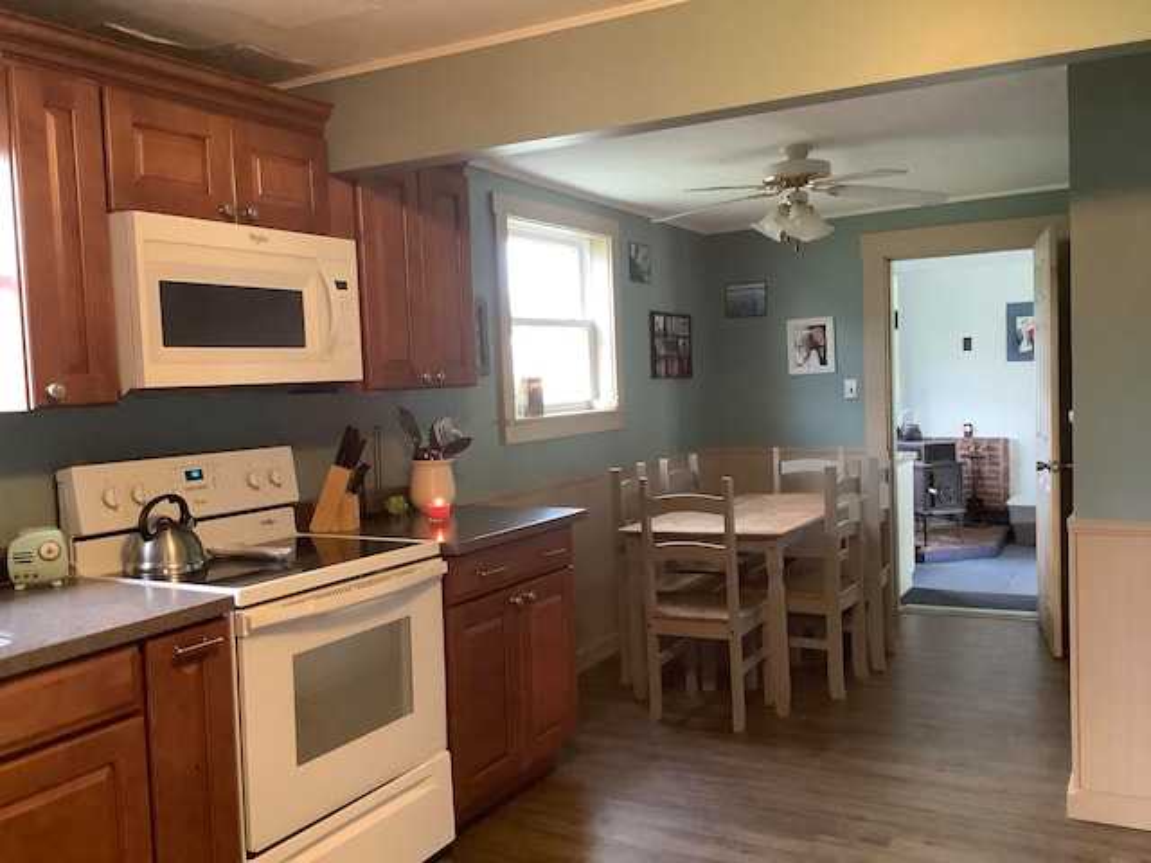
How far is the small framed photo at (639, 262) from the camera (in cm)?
526.6
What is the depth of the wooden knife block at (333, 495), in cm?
310.0
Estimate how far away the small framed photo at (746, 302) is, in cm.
597.7
